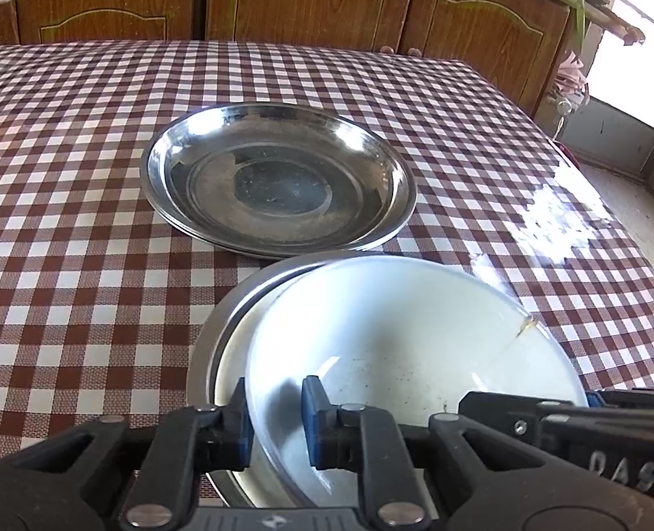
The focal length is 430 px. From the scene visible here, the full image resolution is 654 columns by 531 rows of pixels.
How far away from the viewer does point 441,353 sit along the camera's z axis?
0.581 feet

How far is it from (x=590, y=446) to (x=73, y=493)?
0.430 feet

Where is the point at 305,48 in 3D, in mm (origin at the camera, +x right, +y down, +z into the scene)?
(-27, -355, 634)

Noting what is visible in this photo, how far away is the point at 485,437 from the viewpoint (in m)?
0.085

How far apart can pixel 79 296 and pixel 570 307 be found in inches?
14.47

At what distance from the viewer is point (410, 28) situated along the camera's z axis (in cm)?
72.4

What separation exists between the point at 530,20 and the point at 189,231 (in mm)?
859

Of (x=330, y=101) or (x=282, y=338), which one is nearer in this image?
(x=282, y=338)

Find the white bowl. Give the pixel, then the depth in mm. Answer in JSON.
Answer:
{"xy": [411, 346], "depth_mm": 180}

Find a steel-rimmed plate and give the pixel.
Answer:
(215, 340)

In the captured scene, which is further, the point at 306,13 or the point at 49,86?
the point at 306,13

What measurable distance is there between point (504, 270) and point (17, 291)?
1.179 feet

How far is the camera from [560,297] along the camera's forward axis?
1.055 feet

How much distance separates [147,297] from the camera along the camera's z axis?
0.243 m

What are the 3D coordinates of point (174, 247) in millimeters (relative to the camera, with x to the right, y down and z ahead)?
(-103, -13, 276)

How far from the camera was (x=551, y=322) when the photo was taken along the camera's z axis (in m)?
0.297

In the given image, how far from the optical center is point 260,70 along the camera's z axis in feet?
1.694

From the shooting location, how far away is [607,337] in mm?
302

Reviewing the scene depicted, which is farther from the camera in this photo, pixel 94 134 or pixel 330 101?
pixel 330 101
